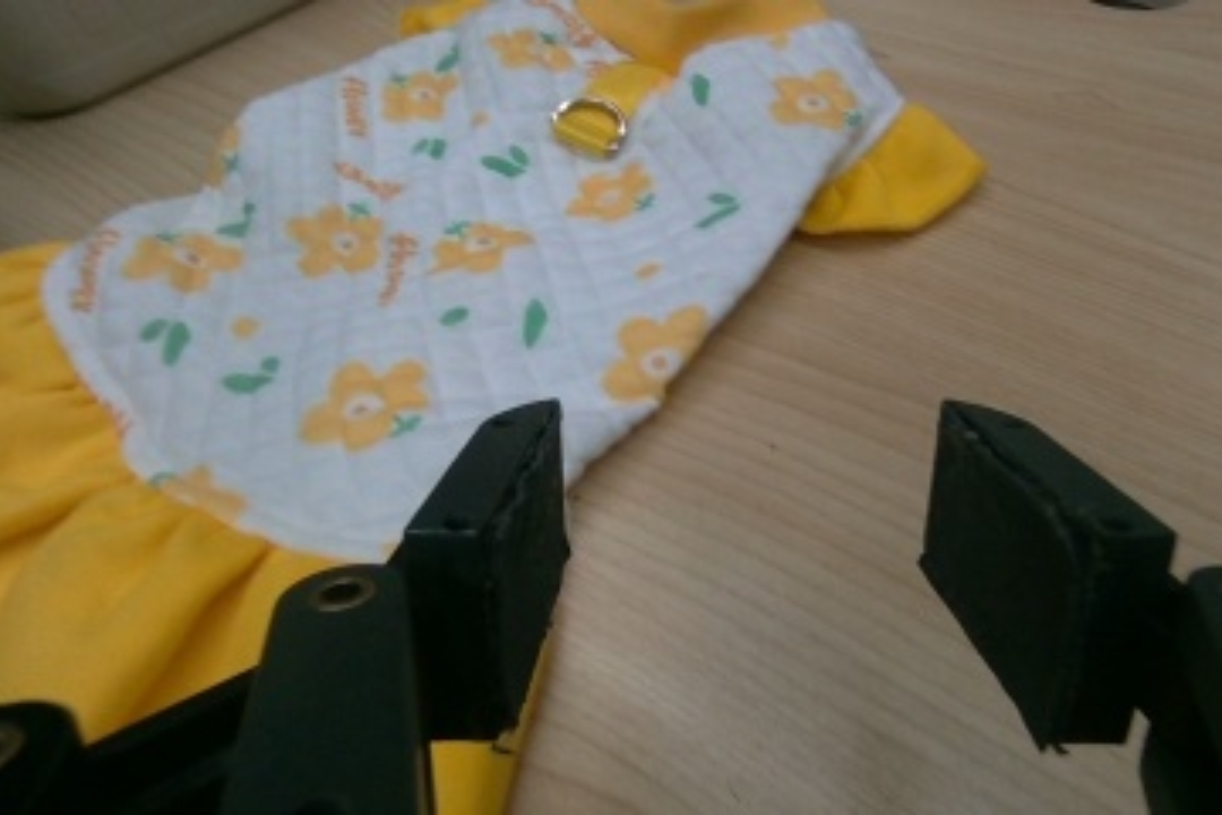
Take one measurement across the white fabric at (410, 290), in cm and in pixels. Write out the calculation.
Actual size ≈ 24.3 cm
Edges: (115, 415), (891, 89)
Apparent size = sqrt((891 - 115)^2 + (415 - 89)^2) = 842 px
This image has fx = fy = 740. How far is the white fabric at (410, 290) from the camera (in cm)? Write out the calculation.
Distance = focal length * actual size / apparent size = 740 * 24.3 / 842 = 21.4 cm
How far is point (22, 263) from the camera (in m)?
0.22
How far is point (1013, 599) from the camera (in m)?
0.08
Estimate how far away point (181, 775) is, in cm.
6.1
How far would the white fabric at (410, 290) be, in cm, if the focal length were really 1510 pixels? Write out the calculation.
Distance = focal length * actual size / apparent size = 1510 * 24.3 / 842 = 43.6 cm
